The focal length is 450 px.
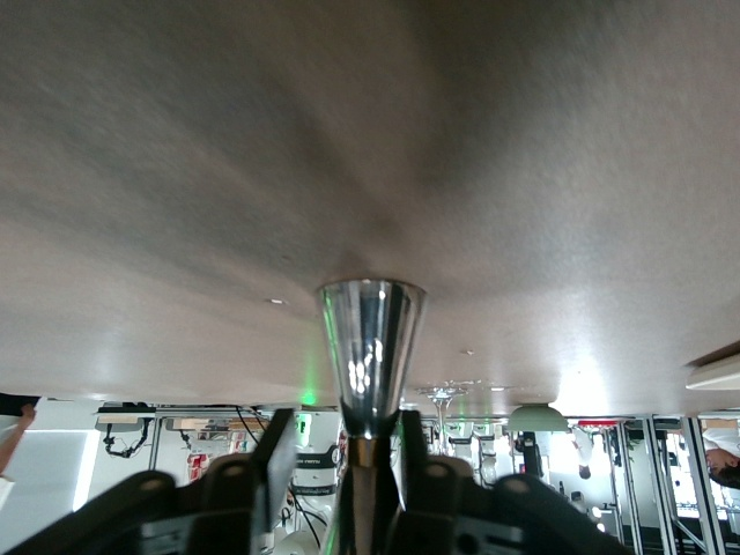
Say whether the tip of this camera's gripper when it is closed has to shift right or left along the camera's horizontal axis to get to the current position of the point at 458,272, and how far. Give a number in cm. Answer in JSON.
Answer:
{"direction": "right", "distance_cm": 3.6}

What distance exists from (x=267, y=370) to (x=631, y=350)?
27.8cm

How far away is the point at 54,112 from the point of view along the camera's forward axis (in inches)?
2.62

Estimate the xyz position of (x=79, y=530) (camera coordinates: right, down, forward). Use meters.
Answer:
(-0.061, 0.051, 0.092)

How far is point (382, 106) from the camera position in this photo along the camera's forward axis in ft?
0.215

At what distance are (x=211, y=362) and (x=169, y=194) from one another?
0.271 m

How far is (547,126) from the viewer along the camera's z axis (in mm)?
69

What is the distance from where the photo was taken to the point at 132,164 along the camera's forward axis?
8.0 cm

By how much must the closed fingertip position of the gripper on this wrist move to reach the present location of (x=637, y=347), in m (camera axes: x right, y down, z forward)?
(0.167, -0.024, 0.100)

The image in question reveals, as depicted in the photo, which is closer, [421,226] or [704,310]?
[421,226]

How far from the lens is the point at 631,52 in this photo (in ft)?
0.182

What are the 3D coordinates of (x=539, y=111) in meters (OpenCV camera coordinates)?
(0.025, -0.025, 0.066)

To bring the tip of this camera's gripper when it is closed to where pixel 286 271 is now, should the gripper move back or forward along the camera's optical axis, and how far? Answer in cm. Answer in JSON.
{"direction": "back", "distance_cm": 2.9}

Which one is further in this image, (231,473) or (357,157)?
(231,473)

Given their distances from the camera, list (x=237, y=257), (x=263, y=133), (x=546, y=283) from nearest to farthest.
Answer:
(x=263, y=133) → (x=237, y=257) → (x=546, y=283)

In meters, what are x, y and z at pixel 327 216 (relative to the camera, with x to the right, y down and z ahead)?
(-0.010, -0.015, 0.100)

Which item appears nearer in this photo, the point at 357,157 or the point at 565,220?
the point at 357,157

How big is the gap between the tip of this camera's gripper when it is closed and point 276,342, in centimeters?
10.7

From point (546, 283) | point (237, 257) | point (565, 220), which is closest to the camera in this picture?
point (565, 220)

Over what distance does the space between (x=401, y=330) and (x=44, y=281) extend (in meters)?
0.119

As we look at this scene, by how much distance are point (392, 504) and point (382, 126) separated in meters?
0.116

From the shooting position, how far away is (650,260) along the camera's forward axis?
0.125 m

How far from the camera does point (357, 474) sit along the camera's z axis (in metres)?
0.144

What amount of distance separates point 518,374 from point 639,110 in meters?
0.366

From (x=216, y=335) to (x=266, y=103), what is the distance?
19.4 centimetres

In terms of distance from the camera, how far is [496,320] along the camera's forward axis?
19.8 cm

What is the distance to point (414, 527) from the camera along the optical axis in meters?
0.088
